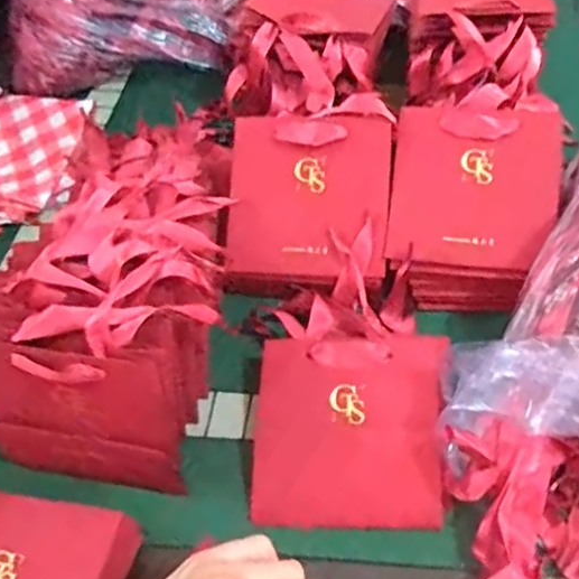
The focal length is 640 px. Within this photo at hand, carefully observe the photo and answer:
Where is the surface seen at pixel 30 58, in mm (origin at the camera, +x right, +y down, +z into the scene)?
(-277, -251, 717)

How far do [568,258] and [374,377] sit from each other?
0.569 ft

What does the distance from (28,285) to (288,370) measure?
0.642 ft

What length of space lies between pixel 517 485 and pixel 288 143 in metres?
0.329

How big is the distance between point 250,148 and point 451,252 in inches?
7.72

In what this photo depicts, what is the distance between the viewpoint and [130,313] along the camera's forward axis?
44.8 centimetres

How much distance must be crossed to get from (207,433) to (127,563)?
0.356 ft

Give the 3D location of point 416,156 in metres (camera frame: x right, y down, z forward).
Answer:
(0.110, -0.115, 0.539)

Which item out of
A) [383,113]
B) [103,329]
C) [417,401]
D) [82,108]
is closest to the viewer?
[103,329]

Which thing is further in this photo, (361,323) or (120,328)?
(361,323)

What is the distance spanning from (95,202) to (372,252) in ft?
0.736

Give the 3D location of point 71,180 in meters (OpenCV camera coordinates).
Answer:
(-0.221, -0.113, 0.682)

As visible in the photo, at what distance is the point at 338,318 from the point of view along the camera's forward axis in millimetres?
536

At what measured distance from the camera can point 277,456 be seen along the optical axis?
0.494 m

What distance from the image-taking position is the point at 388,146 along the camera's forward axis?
1.781 feet

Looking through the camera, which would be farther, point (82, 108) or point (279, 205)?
point (82, 108)

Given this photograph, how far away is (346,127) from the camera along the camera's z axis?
1.805 feet

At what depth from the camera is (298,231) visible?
0.557m

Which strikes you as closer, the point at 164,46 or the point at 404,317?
the point at 404,317

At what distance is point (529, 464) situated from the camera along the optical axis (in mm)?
433

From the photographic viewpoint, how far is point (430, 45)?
24.91 inches

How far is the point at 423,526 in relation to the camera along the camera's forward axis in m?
0.461

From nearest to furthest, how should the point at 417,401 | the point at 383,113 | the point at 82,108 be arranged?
the point at 417,401, the point at 383,113, the point at 82,108
